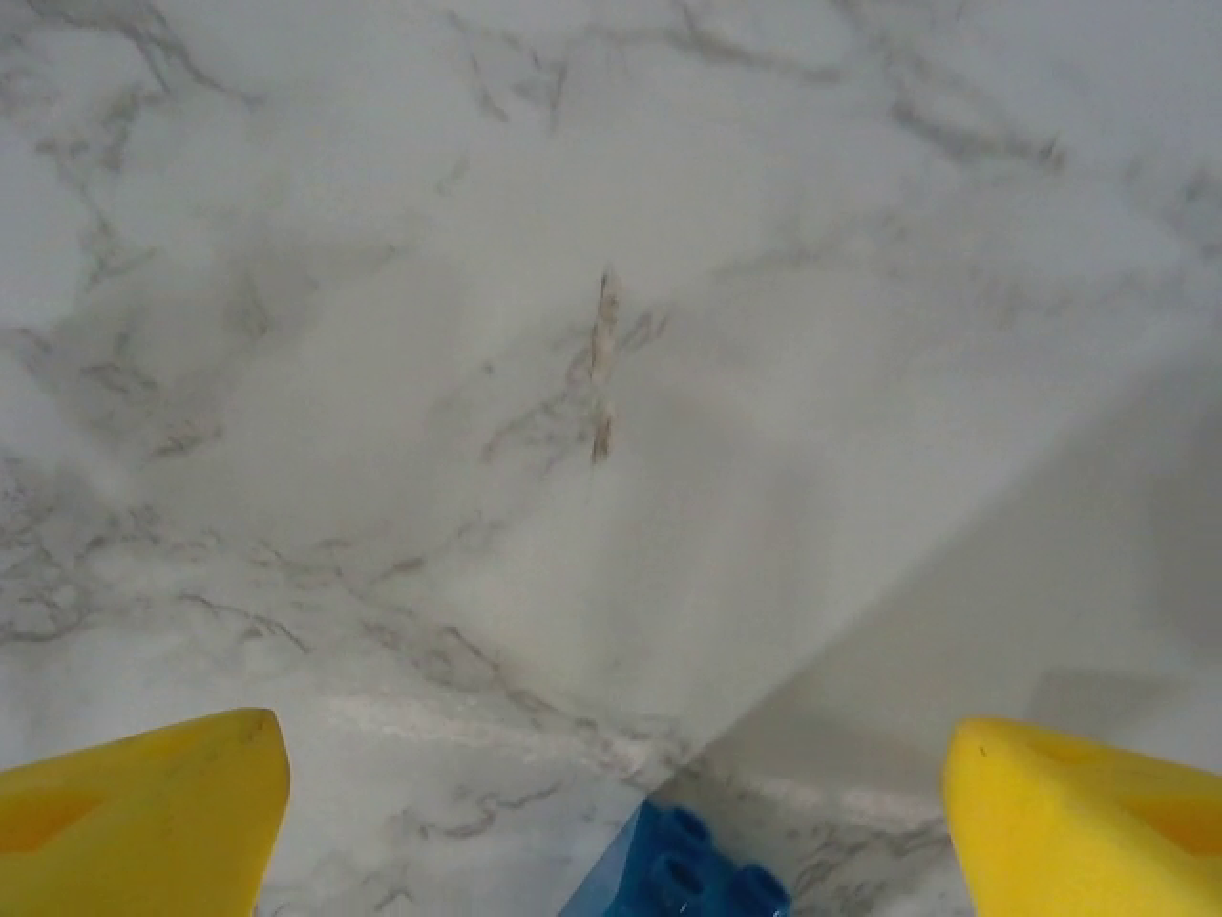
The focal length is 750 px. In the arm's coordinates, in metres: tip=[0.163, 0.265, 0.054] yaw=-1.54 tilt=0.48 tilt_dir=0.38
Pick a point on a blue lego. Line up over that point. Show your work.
Blue lego: pixel (663, 868)
Going straight down, the gripper lands at: (660, 668)
Gap right in the image ≈ 0.003 m
Gap up in the image ≈ -0.024 m
Image right, in the arm's axes = (cos(yaw), sin(yaw)) = (cos(-1.54), sin(-1.54)) = (0.031, -1.000)
Image up, in the arm's axes = (-sin(yaw), cos(yaw)) = (1.000, 0.031)
Move = gap right × image right + gap up × image up = 0.003 × (0.031, -1.000) + (-0.024) × (1.000, 0.031) = (-0.024, -0.004) m
Target = tip + move = (0.163, 0.265) + (-0.024, -0.004) = (0.139, 0.261) m
Distance to move = √((-0.024)² + (-0.004)²) = 0.024 m
Lined up already (within 0.02 m)? 0.024 ≥ 0.02, so no
